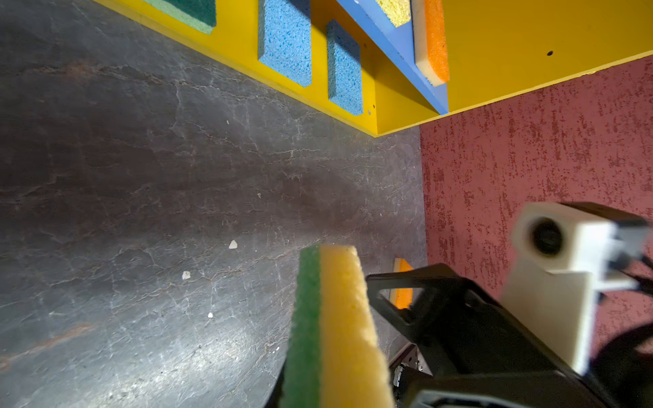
> Find the depth of the sponge at column 339, row 328. (Unit: cm)
5.9
> sideways and vertical correction to aim the gripper at the sponge at column 339, row 328 in cm?
right by 0.4, then up by 3.5
